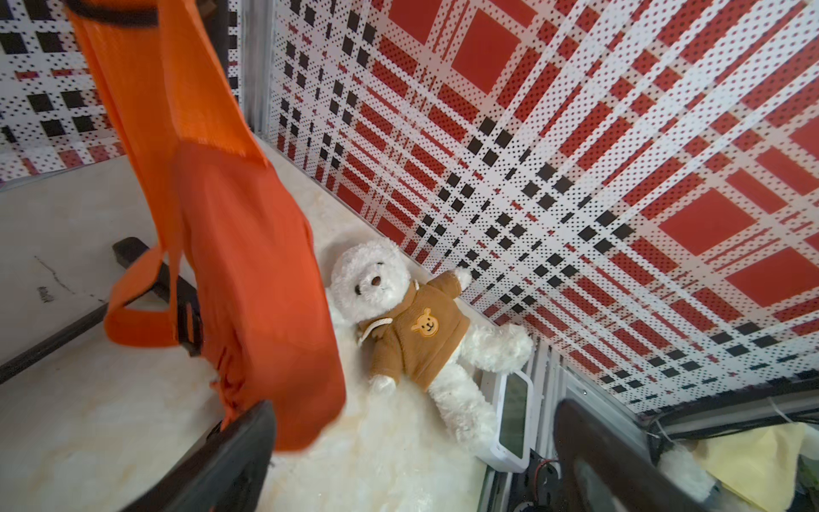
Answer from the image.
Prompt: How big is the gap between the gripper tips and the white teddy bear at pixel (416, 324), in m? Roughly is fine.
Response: 0.31 m.

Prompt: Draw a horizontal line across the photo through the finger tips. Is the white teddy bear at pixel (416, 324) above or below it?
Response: Above.

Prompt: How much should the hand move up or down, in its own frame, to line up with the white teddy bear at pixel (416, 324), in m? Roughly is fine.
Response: Down 0.18 m.

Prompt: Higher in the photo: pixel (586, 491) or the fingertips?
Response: The fingertips.

